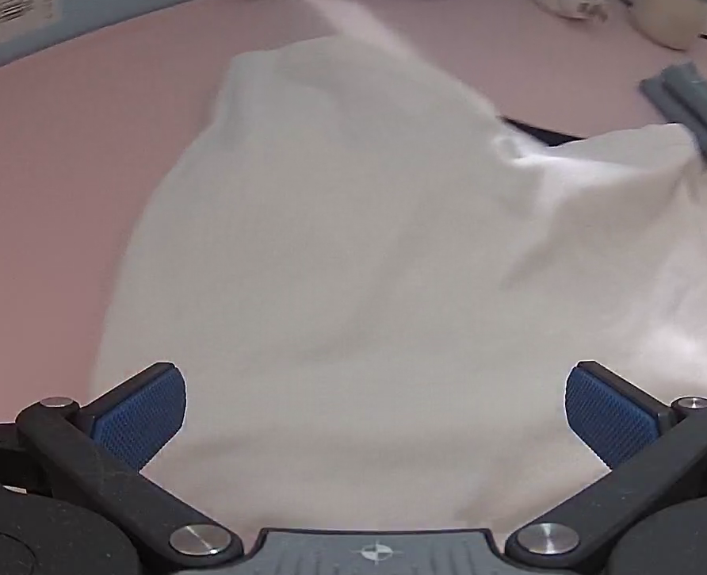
(1) How far is the point at [76, 495] away from the point at [292, 155]?
[a] 0.076 metres [b] 0.048 metres [c] 0.122 metres [d] 0.194 metres
Solution: [d] 0.194 metres
(2) Which is the closer of the two, the point at [292, 155] or the point at [89, 392]?
[a] the point at [292, 155] [b] the point at [89, 392]
Solution: [b] the point at [89, 392]
(3) What's the depth to the point at [553, 16]?
[a] 0.209 metres [b] 0.420 metres
Solution: [b] 0.420 metres
(4) I want to know how far the point at [499, 419] is from the camera.
[a] 0.138 metres [b] 0.206 metres
Solution: [b] 0.206 metres
(5) What is the Euclidean distance between the point at [553, 16] and the point at [152, 302]?
[a] 0.389 metres [b] 1.358 metres [c] 0.727 metres
Solution: [a] 0.389 metres
(6) Estimate depth: the point at [152, 302].
[a] 0.098 metres [b] 0.201 metres
Solution: [b] 0.201 metres
(7) I need the actual distance from the point at [89, 392] to the point at [499, 419], not the on-screen one.
[a] 0.077 metres [b] 0.146 metres [c] 0.276 metres
Solution: [b] 0.146 metres
